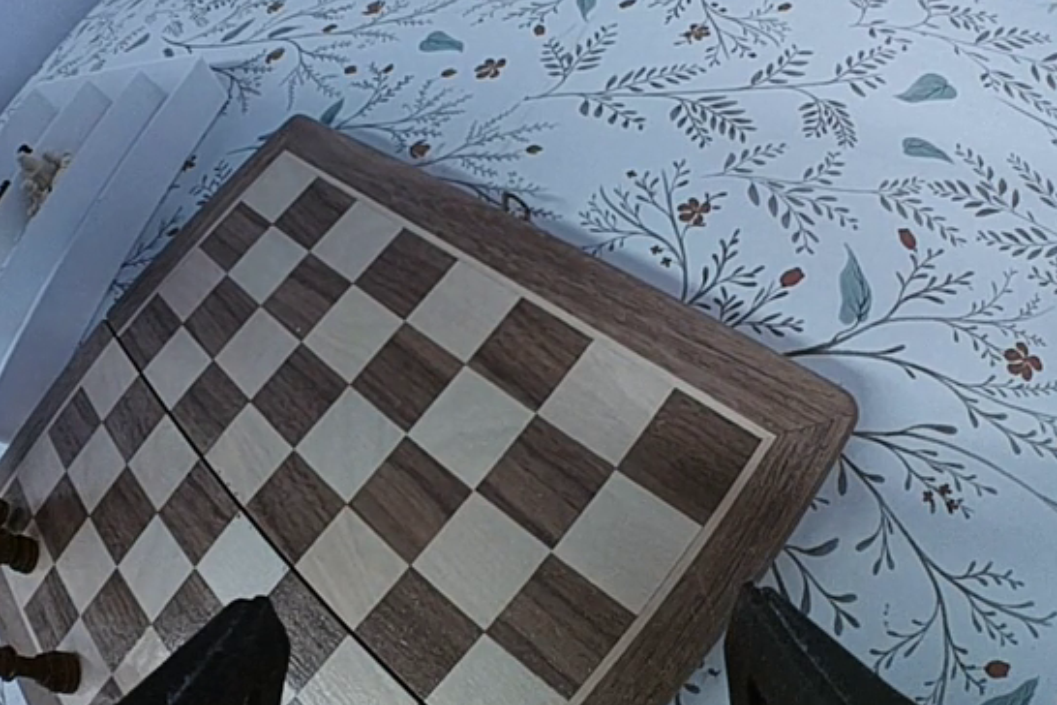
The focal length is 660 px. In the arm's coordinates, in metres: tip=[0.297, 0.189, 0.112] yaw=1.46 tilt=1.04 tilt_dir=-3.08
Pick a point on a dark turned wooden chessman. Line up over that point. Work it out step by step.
Dark turned wooden chessman: pixel (57, 669)
Where the gripper would land: (588, 649)
Error right in the picture ≈ -0.196 m
Error up in the picture ≈ -0.020 m
Picture right, in the arm's axes = (cos(yaw), sin(yaw)) = (cos(1.46), sin(1.46)) = (0.111, 0.994)
Picture up, in the arm's axes = (-sin(yaw), cos(yaw)) = (-0.994, 0.111)
Move = error right × picture right + error up × picture up = -0.196 × (0.111, 0.994) + (-0.020) × (-0.994, 0.111) = (-0.002, -0.197) m
Target = tip + move = (0.297, 0.189) + (-0.002, -0.197) = (0.295, -0.008) m
Distance to move = √((-0.002)² + (-0.197)²) = 0.197 m
Lined up to begin with (within 0.02 m)? 0.197 ≥ 0.02, so no
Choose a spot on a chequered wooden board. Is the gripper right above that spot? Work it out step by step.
Chequered wooden board: pixel (345, 425)
Where the gripper would land: (588, 649)
Error right in the picture ≈ -0.076 m
Error up in the picture ≈ 0.076 m
Picture right, in the arm's axes = (cos(yaw), sin(yaw)) = (cos(1.46), sin(1.46)) = (0.111, 0.994)
Picture up, in the arm's axes = (-sin(yaw), cos(yaw)) = (-0.994, 0.111)
Move = error right × picture right + error up × picture up = -0.076 × (0.111, 0.994) + 0.076 × (-0.994, 0.111) = (-0.084, -0.067) m
Target = tip + move = (0.297, 0.189) + (-0.084, -0.067) = (0.213, 0.122) m
Distance to move = √((-0.084)² + (-0.067)²) = 0.107 m
Lined up (within 0.02 m)? 0.107 ≥ 0.02, so no
